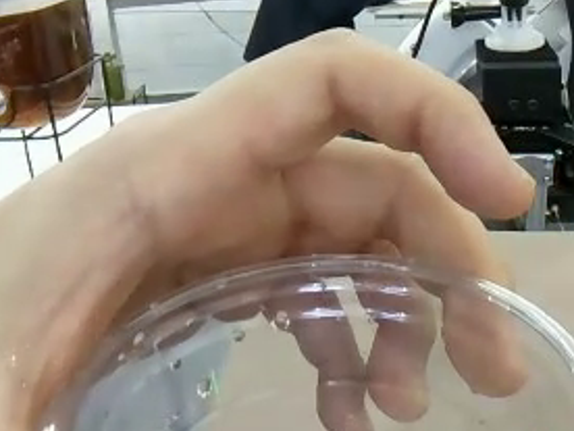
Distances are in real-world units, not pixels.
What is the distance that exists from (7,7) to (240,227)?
667 millimetres

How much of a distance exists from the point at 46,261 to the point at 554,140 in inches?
13.92

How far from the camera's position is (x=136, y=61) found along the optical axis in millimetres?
3679

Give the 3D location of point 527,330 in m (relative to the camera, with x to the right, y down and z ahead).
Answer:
(0.045, 0.021, 0.134)

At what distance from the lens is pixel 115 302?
0.154m

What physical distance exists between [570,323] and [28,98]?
58.6 cm

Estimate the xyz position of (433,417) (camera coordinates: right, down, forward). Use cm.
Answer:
(3.0, 4.2, 15.0)

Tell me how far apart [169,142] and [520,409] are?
89 millimetres

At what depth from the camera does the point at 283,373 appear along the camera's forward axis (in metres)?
0.156

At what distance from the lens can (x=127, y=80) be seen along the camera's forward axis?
3741 millimetres

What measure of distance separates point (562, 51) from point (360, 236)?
43.4cm

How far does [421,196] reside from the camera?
177 millimetres

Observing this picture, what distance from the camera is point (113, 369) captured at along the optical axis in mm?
144

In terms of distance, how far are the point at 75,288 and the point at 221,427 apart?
42 mm

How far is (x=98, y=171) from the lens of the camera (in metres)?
0.156

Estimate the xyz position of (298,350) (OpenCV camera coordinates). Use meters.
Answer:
(0.002, 0.028, 0.156)

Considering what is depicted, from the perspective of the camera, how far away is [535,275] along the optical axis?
684mm

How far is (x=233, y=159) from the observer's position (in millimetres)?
156
